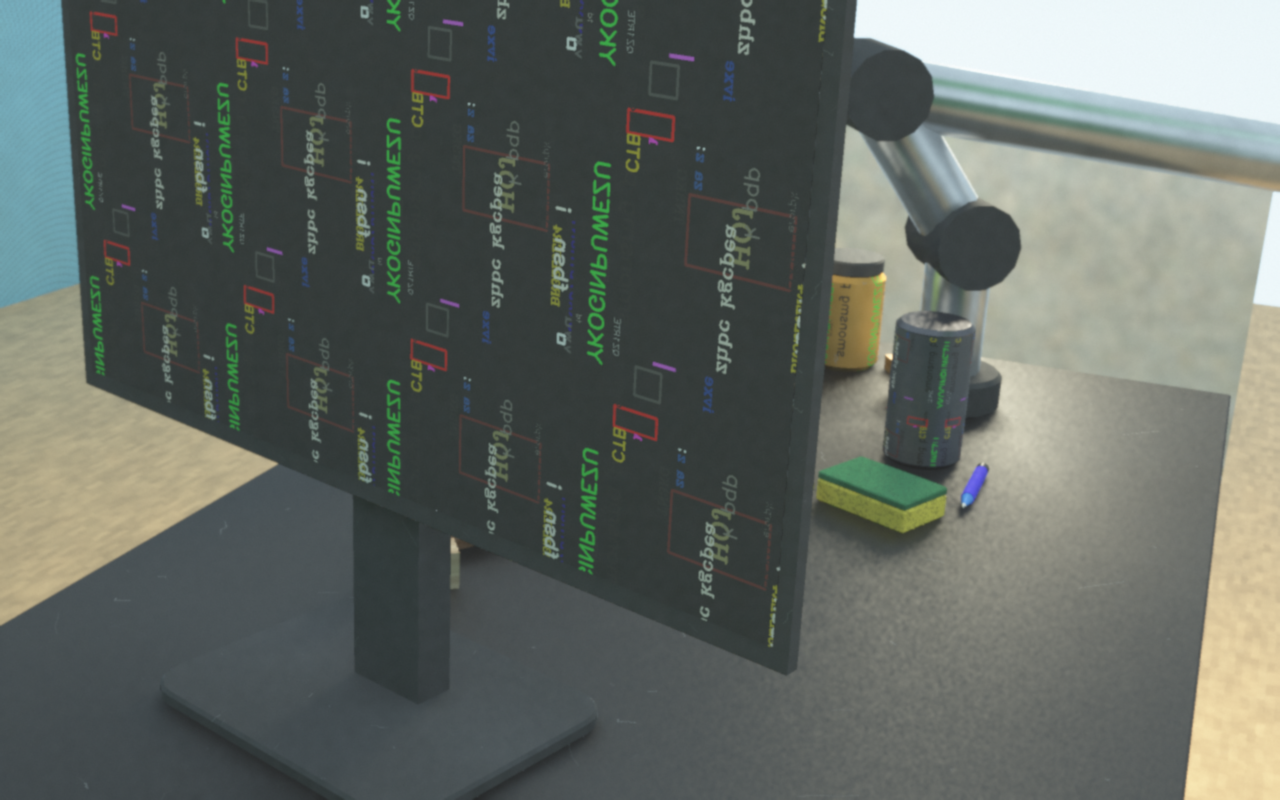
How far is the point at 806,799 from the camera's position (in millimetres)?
877

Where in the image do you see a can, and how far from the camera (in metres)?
(928, 389), 1.330 metres

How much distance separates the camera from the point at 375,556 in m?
0.93

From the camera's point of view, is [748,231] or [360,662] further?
[360,662]

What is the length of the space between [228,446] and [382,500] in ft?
10.10

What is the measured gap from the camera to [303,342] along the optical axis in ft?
2.98

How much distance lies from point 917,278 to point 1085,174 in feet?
0.75

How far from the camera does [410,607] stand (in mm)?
917

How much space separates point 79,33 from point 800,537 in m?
0.57

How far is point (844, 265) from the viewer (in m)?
1.57

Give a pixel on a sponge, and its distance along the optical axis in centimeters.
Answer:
(881, 494), 123.4 centimeters

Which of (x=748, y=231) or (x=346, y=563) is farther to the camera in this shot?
(x=346, y=563)

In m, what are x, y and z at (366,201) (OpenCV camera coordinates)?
(-0.143, -0.104, 0.848)

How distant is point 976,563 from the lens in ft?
3.88

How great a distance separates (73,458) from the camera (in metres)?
3.74

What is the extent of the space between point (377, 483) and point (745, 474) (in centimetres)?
25.7

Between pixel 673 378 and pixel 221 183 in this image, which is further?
pixel 221 183

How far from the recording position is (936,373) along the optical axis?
4.347ft

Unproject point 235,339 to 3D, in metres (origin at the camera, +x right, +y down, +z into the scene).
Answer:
(-0.237, -0.036, 0.950)
